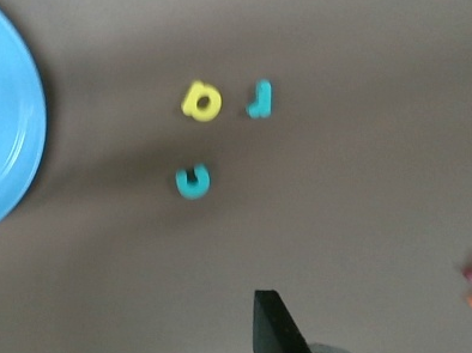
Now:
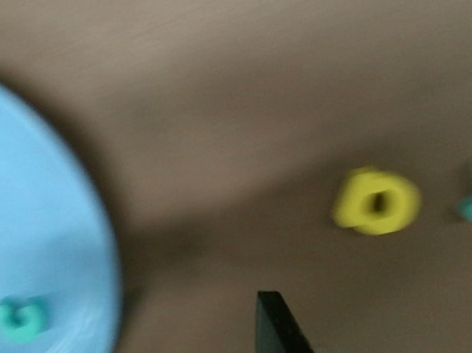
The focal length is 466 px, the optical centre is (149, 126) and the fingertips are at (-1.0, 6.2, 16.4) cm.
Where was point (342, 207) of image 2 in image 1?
[186, 103]
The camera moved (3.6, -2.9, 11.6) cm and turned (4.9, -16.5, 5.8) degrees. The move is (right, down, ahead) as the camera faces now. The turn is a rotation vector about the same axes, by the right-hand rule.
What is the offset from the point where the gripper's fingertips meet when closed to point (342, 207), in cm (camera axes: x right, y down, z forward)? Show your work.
Same point in image 1: (186, 103)
Lens distortion: small
Corrected for the turn = (186, 103) rotated by (-4.9, 16.5, -5.8) degrees = (327, 132)
Disparity in y = 132 - 207 = -75 px
Pixels from centre = 132 - 126 = 6 px
Depth = (focal length * move down - pixels from centre * move ahead) / disparity = (466 * (-2.9) - 6 * 11.6) / (-75) = (-1351.4 - 69.6) / (-75) = -1421 / (-75) = 18.9 cm
Right of the camera = (x - centre x) * depth / focal length = (342 - 149) * 18.9 / 466 = 7.8 cm
Down from the camera = (y - centre y) * depth / focal length = (207 - 126) * 18.9 / 466 = 3.3 cm
From the fingertips = (right, down, depth) - fingertips = (7.8, 3.3, 18.9) - (-1.0, 6.2, 16.4) = (8.8, -2.9, 2.5) cm
Between the fingers? no
